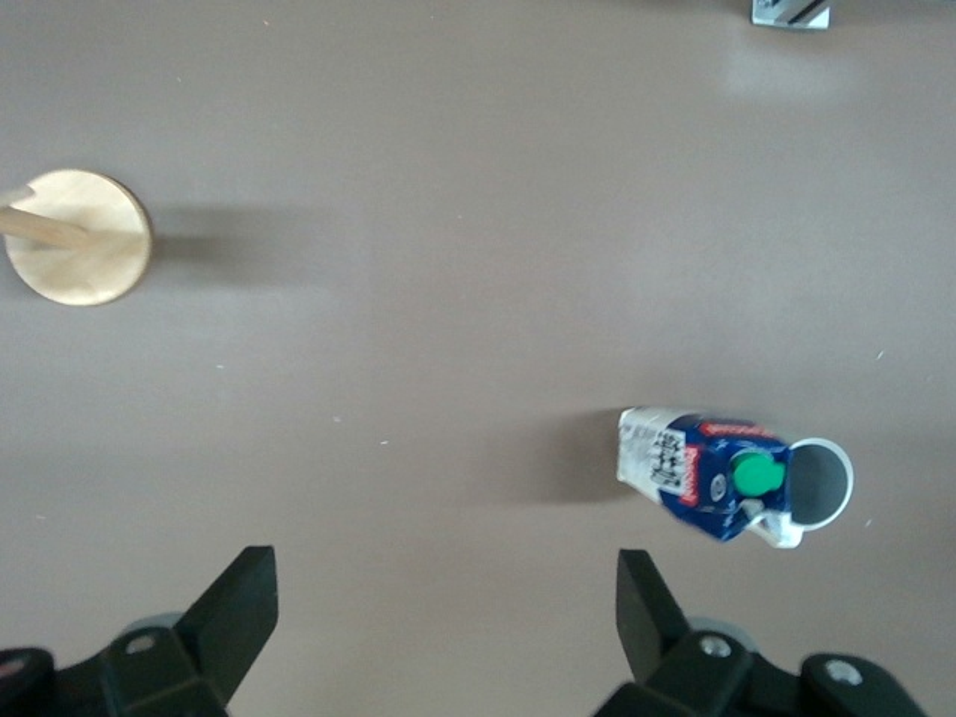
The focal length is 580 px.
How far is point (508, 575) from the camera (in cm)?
60.4
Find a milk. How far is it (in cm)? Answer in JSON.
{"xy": [696, 469], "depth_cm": 43.9}
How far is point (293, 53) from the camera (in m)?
0.548
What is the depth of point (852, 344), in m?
0.613
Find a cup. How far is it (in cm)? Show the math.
Position in the image: (819, 489)
Edge pixels: (820, 438), (820, 528)
Span in the image = 528 - 438 = 90 px
True span ~ 8.3 cm
Distance from the camera = focal length * true span / span in the image = 580 * 8.3 / 90 = 53.5 cm
